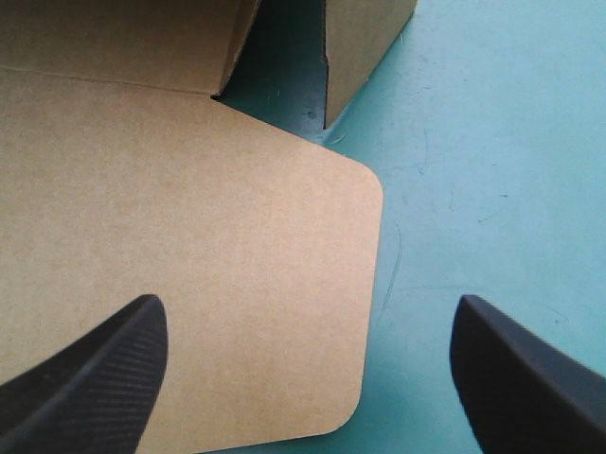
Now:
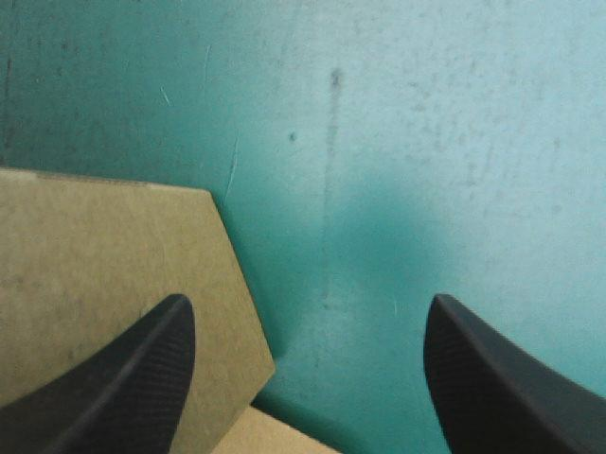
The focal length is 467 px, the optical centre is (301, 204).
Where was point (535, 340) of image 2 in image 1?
[524, 59]
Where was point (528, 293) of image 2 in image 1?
[515, 24]
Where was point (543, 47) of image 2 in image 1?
out of view
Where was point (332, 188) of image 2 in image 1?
out of view
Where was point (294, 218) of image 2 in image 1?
out of view
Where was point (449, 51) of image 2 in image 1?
out of view
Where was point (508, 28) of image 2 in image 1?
out of view
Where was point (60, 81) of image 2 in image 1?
out of view
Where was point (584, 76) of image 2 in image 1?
out of view
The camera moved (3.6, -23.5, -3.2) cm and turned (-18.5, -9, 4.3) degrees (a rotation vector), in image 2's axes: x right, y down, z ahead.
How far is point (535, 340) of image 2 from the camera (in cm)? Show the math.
Match in image 1: (524, 59)
Lens distortion: small
Corrected for the turn = (524, 59) rotated by (18.5, 9, -4.3) degrees = (658, -188)
Parallax in y = -188 - 340 = -528 px
Pixels from centre = -188 - 204 = -392 px
Depth = (focal length × move down - pixels from centre × move ahead) / parallax = (467 × (-23.5) - (-392) × (-3.2)) / (-528) = (-10974.5 - 1254.4) / (-528) = -12228.9 / (-528) = 23.2 cm
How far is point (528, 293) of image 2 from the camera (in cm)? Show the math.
Match in image 1: (515, 24)
Lens distortion: small
Corrected for the turn = (515, 24) rotated by (18.5, 9, -4.3) degrees = (651, -242)
Parallax in y = -242 - 293 = -535 px
Pixels from centre = -242 - 204 = -446 px
Depth = (focal length × move down - pixels from centre × move ahead) / parallax = (467 × (-23.5) - (-446) × (-3.2)) / (-535) = (-10974.5 - 1427.2) / (-535) = -12401.7 / (-535) = 23.2 cm
